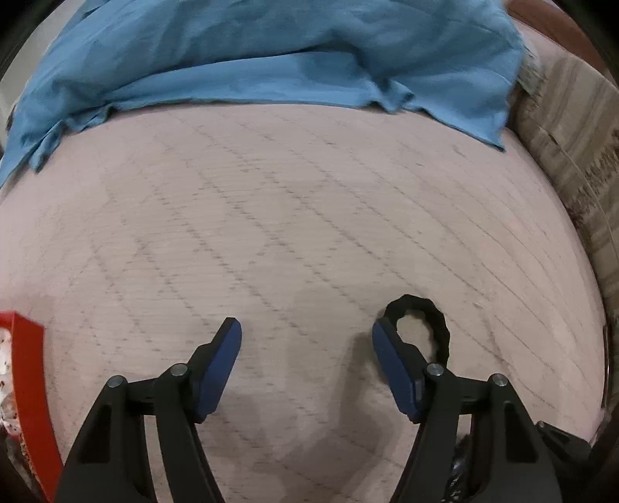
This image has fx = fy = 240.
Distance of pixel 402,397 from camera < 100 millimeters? Yes
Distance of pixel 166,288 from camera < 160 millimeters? Yes
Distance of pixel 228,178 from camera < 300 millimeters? Yes
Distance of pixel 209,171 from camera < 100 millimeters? No
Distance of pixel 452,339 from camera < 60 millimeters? No
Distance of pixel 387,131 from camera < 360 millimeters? Yes
